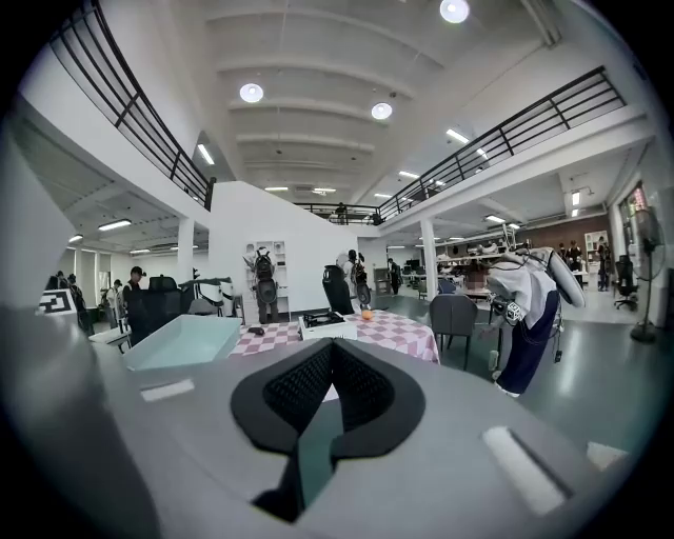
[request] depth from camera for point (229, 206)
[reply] It's about 11.9 feet away.
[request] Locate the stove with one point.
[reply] (323, 320)
